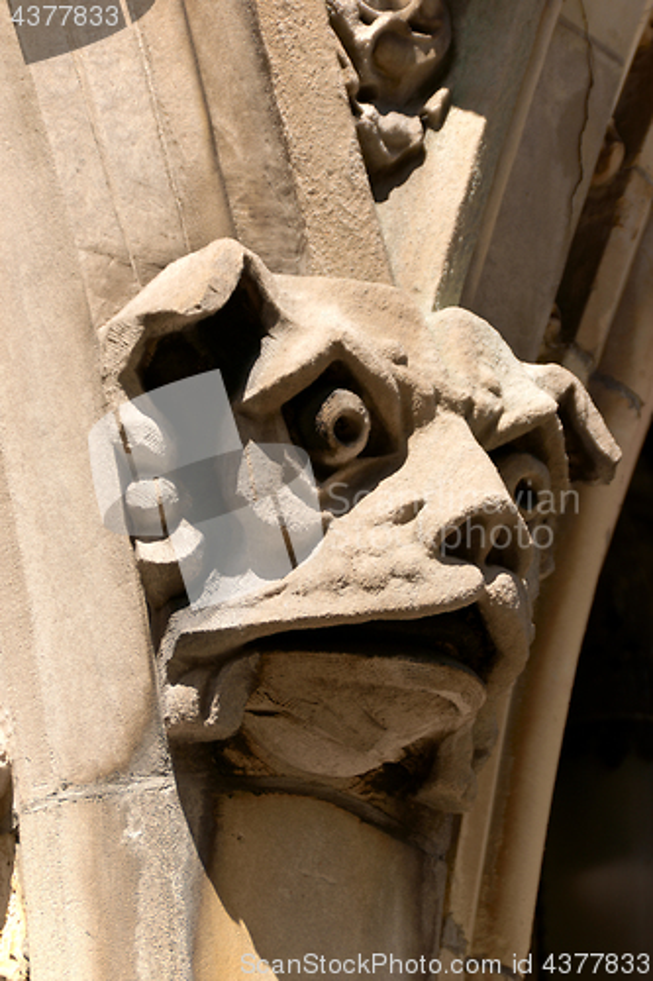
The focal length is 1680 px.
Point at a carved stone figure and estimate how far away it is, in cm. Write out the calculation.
Location: (383, 522)
Edge pixels: (297, 279), (406, 813)
Apparent size = √((406 − 297)² + (813 − 279)²) = 545 px
Real size ≈ 40.0 cm
Distance = focal length × real size ÷ apparent size = 1680 × 40.0 ÷ 545 = 123.3 cm
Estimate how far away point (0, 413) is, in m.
1.286
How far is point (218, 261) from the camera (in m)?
1.201
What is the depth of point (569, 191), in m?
1.597
